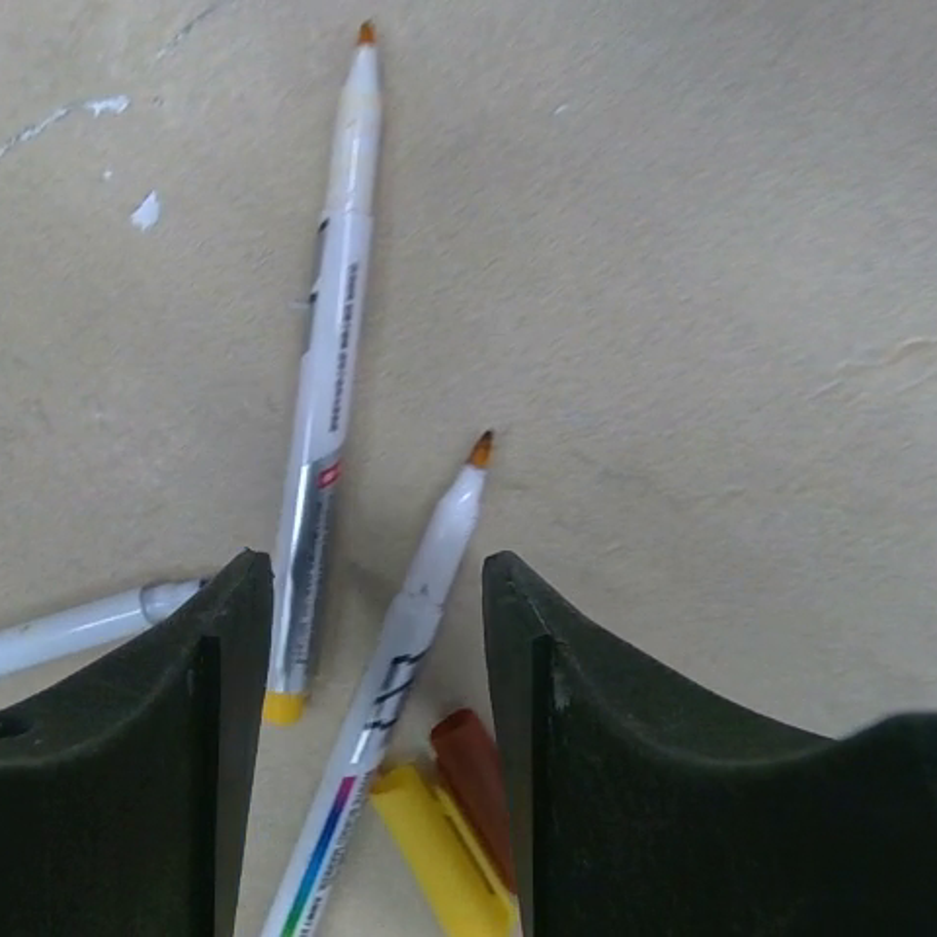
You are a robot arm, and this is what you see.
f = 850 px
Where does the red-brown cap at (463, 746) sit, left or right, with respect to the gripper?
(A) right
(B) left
A
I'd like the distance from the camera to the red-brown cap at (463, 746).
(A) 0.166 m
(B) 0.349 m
A
